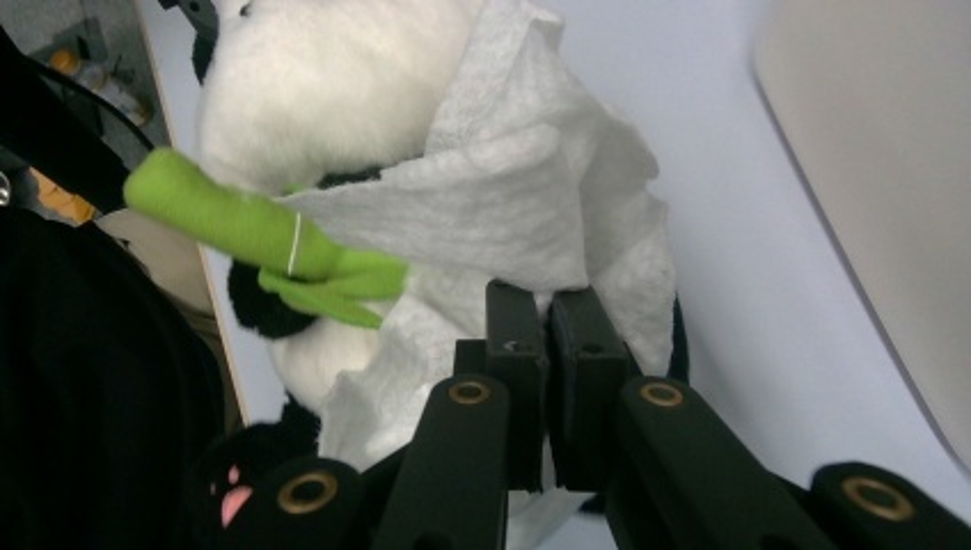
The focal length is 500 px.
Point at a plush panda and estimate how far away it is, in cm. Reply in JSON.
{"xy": [420, 168], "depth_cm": 9.6}
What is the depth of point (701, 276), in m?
0.236
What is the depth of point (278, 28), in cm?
14.7
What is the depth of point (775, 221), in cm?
23.8
